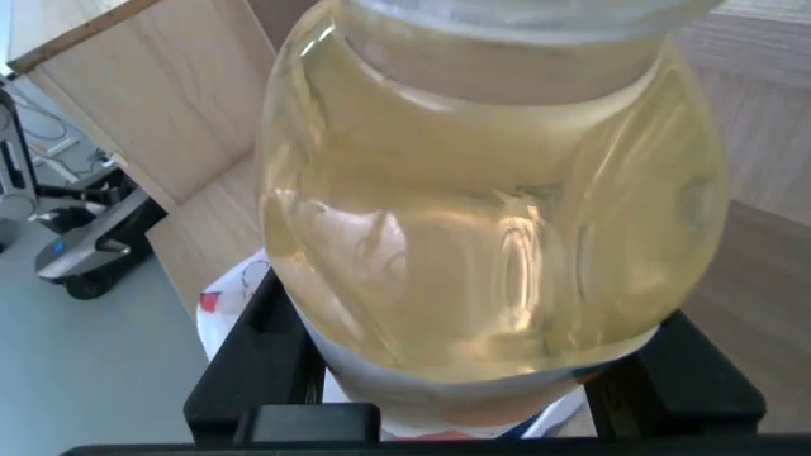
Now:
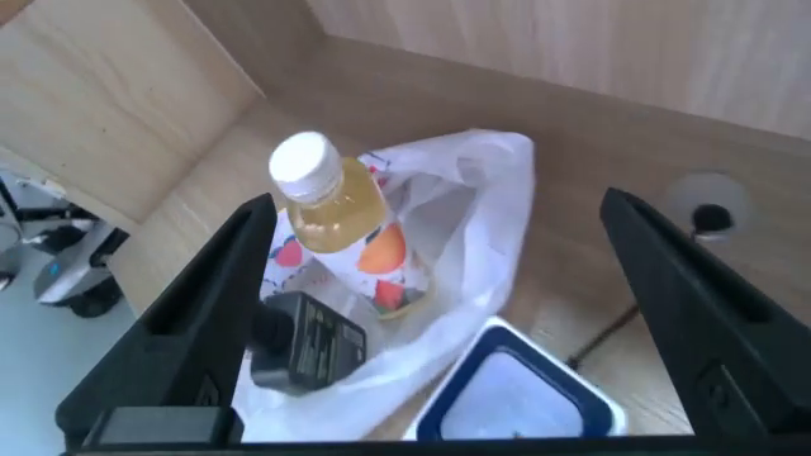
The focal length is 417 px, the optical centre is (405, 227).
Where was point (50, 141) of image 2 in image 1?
[126, 121]
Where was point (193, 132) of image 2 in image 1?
[242, 133]
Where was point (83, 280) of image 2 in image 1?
[84, 261]
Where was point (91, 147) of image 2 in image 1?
[157, 132]
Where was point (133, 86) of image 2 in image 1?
[204, 87]
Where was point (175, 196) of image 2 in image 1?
[217, 186]
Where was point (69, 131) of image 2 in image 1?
[143, 115]
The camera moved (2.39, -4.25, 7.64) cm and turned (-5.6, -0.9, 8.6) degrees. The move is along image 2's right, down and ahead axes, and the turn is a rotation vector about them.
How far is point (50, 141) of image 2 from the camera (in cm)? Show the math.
Same point in image 1: (126, 121)
Lens distortion: small
With the camera's turn undone = (126, 121) rotated by (5.6, 0.9, -8.6) degrees = (113, 122)
Disparity in x = 113 - 50 = 63 px
Pixels from centre = 113 - 405 = -292 px
Depth = (focal length × move right - pixels from centre × move ahead) / disparity = (417 × 2.39 - (-292) × 7.64) / 63 = (996.63 - (-2230.88)) / 63 = 3227.51 / 63 = 51.2 cm
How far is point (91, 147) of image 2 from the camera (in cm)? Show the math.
Same point in image 1: (157, 132)
Lens distortion: small
With the camera's turn undone = (157, 132) rotated by (5.6, 0.9, -8.6) degrees = (146, 128)
Disparity in x = 146 - 91 = 55 px
Pixels from centre = 146 - 405 = -259 px
Depth = (focal length × move right - pixels from centre × move ahead) / disparity = (417 × 2.39 - (-259) × 7.64) / 55 = (996.63 - (-1978.76)) / 55 = 2975.39 / 55 = 54.1 cm
